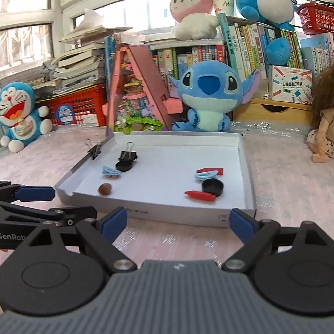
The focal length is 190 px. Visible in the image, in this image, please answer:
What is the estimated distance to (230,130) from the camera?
1.525 feet

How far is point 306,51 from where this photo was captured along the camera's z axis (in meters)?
0.358

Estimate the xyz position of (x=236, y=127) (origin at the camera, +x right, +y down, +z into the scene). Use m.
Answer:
(0.180, -0.103, 0.468)

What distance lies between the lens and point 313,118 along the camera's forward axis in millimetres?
386

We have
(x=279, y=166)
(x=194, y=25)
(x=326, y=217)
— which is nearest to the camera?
(x=326, y=217)

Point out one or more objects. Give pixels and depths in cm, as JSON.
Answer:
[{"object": "black disc", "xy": [212, 187], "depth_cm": 28.1}]

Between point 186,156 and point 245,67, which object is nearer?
point 186,156

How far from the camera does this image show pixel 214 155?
14.68 inches

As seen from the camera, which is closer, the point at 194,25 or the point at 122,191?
the point at 122,191

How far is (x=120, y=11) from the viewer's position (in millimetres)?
660

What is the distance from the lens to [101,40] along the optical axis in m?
0.477

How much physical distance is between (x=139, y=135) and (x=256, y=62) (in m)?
0.387

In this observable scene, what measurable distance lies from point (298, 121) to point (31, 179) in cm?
69.0

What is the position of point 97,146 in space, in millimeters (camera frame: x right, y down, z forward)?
(-148, -44, 390)

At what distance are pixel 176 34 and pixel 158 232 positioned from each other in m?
0.525

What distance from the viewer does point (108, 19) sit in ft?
2.267

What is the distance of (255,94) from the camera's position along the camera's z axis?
17.46 inches

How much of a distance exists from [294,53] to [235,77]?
0.806 feet
